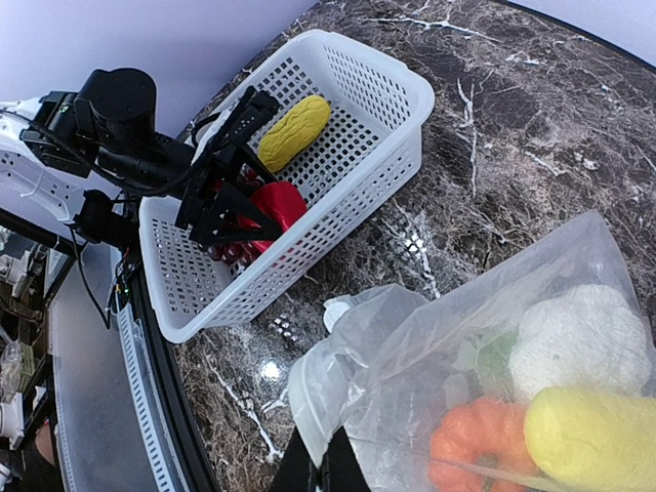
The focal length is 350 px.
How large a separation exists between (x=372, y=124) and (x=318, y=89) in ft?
0.35

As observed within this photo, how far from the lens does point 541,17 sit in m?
0.34

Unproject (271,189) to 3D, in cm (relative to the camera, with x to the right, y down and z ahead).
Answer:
(-5.0, -6.1, 36.7)

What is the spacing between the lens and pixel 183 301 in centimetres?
36.7

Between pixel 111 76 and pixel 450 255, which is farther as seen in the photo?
pixel 450 255

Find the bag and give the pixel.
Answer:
(492, 369)

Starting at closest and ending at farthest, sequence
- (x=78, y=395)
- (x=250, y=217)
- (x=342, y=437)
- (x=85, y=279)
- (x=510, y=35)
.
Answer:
1. (x=342, y=437)
2. (x=250, y=217)
3. (x=510, y=35)
4. (x=78, y=395)
5. (x=85, y=279)

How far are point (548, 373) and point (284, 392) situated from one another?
256 millimetres

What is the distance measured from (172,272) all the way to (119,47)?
0.51 m

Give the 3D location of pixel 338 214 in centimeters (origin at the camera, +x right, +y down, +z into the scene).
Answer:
(1.8, -2.9, 31.8)

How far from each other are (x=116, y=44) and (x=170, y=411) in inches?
26.37

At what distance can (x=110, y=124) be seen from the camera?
233 mm

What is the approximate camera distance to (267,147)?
0.43 m

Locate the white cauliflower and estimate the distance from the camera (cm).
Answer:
[579,338], 18.5 cm

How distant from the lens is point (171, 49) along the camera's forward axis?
1.968 feet

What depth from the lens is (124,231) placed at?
610 mm

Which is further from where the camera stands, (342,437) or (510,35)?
(510,35)

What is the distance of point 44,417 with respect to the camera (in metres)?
0.66

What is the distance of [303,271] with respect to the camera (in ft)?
1.23
